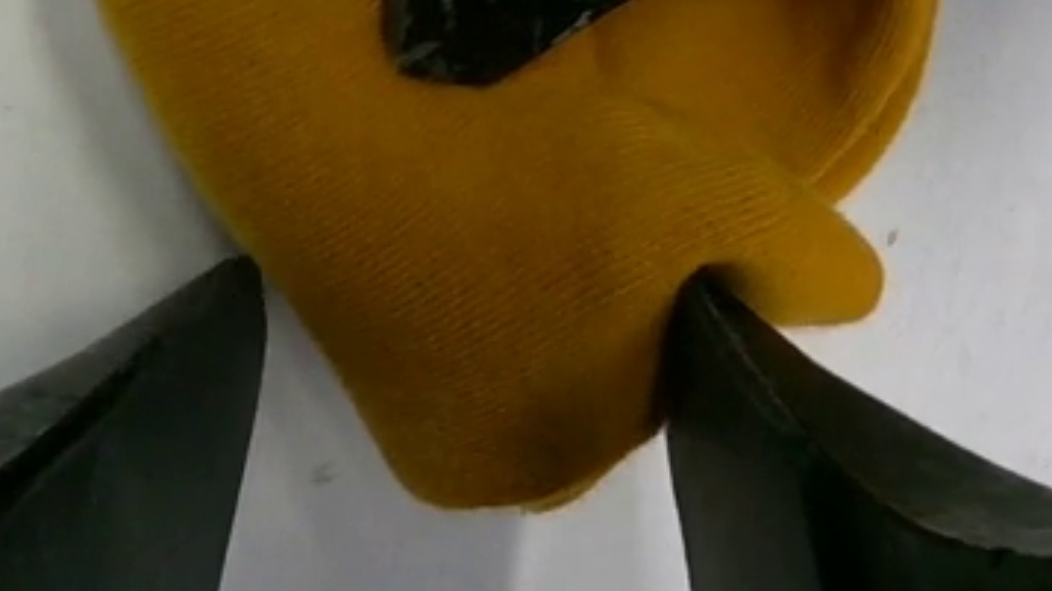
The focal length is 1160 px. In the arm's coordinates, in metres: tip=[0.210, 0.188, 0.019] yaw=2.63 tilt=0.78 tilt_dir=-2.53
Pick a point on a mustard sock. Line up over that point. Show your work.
Mustard sock: pixel (483, 248)
Going straight down, the gripper lands at: (456, 290)
Error right in the image ≈ -0.003 m
Error up in the image ≈ 0.010 m
Image right, in the arm's axes = (cos(yaw), sin(yaw)) = (cos(2.63), sin(2.63)) = (-0.872, 0.490)
Image up, in the arm's axes = (-sin(yaw), cos(yaw)) = (-0.490, -0.872)
Move = error right × image right + error up × image up = -0.003 × (-0.872, 0.490) + 0.010 × (-0.490, -0.872) = (-0.002, -0.010) m
Goal = tip + move = (0.210, 0.188) + (-0.002, -0.010) = (0.208, 0.178) m
Length of the move = √((-0.002)² + (-0.010)²) = 0.010 m
Lined up already (within 0.02 m)? 0.010 < 0.02, so yes
